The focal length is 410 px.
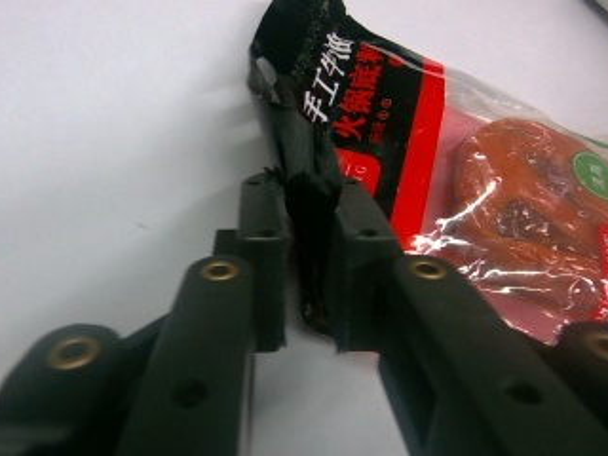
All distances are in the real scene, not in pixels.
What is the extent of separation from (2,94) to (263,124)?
73 mm

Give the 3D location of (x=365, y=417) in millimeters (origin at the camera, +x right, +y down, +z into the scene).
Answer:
(15, 45, 100)

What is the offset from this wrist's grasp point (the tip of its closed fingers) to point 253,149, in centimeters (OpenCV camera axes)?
(-1.1, -1.9, 1.6)

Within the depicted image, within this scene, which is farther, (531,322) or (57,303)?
(531,322)

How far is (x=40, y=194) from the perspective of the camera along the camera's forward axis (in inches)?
3.85

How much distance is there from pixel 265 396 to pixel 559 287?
81 millimetres

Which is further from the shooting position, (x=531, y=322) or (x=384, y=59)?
(x=384, y=59)

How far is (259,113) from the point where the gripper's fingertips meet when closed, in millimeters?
39

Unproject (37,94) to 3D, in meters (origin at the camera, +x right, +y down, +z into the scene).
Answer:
(-0.075, -0.038, 0.109)

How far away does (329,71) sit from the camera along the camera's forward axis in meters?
0.13

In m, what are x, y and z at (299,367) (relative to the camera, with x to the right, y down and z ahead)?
(-0.001, 0.034, 0.100)

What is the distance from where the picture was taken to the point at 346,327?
8.0 cm

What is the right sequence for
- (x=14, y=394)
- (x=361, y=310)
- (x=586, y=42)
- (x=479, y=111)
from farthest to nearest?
(x=586, y=42) > (x=479, y=111) > (x=361, y=310) > (x=14, y=394)

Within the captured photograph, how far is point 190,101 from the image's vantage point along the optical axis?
0.407ft

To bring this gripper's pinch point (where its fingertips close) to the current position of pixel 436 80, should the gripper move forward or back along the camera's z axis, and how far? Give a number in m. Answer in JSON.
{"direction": "forward", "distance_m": 0.034}

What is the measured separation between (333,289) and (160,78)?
0.09 m

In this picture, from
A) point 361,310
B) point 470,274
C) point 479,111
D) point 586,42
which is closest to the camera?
point 361,310

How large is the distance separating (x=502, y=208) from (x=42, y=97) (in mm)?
131

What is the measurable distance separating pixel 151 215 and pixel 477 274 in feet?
0.28

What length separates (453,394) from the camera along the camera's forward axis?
53 millimetres

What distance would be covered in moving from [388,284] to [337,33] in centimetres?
10.0

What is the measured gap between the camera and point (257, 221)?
8.1 cm

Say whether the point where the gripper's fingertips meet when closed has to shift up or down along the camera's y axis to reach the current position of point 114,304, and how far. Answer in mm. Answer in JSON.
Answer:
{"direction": "down", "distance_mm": 22}

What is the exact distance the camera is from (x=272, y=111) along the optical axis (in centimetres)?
12.0

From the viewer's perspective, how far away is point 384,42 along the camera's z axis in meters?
0.15

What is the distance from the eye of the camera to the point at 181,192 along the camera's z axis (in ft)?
0.36

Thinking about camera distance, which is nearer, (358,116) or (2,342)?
(2,342)
